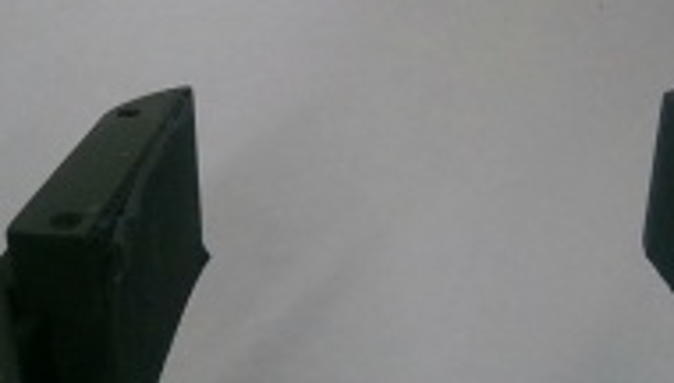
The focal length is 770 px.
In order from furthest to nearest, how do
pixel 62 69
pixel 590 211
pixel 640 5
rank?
pixel 640 5
pixel 590 211
pixel 62 69

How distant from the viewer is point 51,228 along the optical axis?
7.3 centimetres

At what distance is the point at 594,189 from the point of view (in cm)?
21.6

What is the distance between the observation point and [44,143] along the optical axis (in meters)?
0.179

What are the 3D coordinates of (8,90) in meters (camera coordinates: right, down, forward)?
(-0.078, -0.024, 0.183)

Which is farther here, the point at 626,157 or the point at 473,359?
the point at 626,157

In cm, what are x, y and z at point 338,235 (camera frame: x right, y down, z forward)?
(0.1, 1.0, 18.8)

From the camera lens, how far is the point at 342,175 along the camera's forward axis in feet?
0.643

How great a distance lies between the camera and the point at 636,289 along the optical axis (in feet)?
0.669

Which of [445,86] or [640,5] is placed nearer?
[445,86]

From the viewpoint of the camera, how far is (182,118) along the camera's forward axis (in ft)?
0.317

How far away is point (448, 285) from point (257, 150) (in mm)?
58

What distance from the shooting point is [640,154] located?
0.743 ft

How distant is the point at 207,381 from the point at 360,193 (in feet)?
0.196

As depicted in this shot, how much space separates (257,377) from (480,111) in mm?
99

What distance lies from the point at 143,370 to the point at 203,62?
0.130 meters

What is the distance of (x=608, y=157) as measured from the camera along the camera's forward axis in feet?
0.730

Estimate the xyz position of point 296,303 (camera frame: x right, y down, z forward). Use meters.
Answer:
(-0.009, 0.025, 0.177)

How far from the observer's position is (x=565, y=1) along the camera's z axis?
0.249m

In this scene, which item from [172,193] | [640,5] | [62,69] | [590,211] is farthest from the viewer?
[640,5]

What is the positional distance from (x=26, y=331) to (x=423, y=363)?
0.120 m

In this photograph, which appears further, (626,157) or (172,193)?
(626,157)

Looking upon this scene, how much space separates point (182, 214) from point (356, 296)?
91 mm
